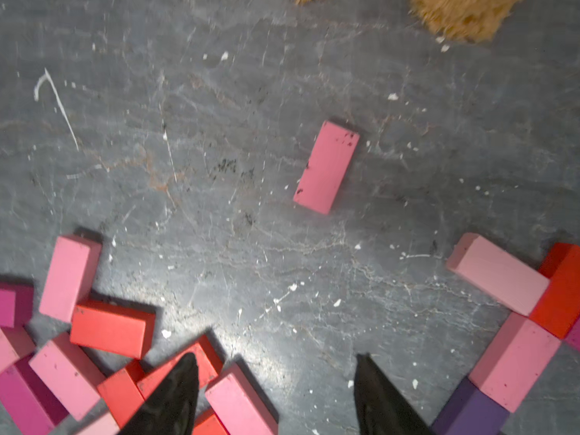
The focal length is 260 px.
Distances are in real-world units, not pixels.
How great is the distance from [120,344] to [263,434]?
130 mm

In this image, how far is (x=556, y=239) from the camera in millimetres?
209

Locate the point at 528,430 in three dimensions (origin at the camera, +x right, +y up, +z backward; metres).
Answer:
(0.186, -0.155, -0.211)

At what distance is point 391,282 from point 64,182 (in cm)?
28.2

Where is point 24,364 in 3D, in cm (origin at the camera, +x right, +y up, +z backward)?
(-22.0, -11.4, -20.5)

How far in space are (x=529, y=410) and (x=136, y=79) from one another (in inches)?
15.69

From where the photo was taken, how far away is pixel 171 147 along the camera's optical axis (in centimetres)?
21.2

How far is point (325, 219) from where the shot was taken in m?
0.212

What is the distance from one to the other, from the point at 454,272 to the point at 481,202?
0.056m

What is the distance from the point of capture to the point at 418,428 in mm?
63

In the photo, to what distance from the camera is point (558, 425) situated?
21.1 centimetres

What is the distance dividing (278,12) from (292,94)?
6.1cm

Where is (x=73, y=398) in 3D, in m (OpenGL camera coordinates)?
(-0.175, -0.136, -0.202)

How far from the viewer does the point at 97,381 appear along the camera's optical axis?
20.8 cm

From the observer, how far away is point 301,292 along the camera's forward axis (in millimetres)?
212

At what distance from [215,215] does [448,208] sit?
18.7 cm

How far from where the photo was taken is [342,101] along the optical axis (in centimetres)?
21.0

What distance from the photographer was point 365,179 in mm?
211
